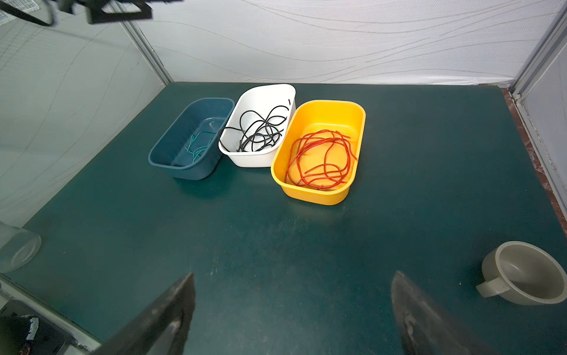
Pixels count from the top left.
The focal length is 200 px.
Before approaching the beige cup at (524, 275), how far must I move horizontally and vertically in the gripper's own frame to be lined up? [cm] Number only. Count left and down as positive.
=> (-31.9, 15.4)
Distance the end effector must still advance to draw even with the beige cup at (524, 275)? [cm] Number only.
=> 11.5
